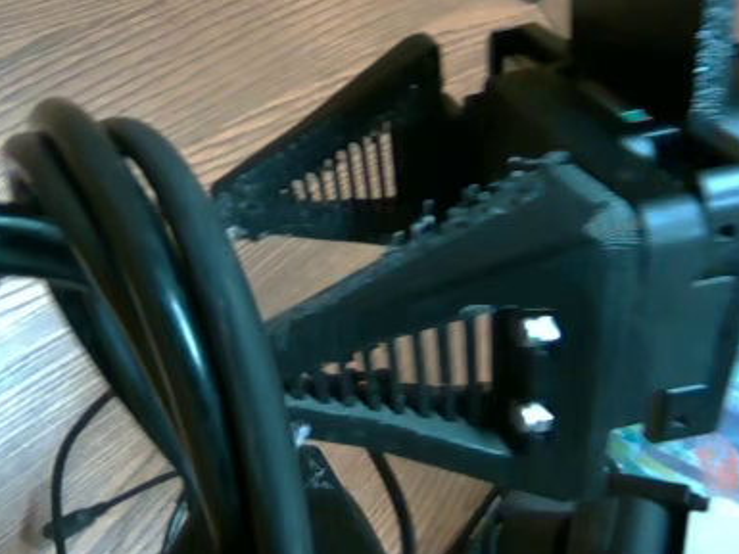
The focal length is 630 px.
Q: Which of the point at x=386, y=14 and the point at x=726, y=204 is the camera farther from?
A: the point at x=386, y=14
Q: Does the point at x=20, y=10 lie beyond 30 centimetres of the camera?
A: yes
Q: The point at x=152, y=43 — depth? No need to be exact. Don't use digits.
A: forty-seven centimetres
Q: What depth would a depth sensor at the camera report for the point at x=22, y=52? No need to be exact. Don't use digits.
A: forty centimetres
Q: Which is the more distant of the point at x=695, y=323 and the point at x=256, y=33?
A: the point at x=256, y=33
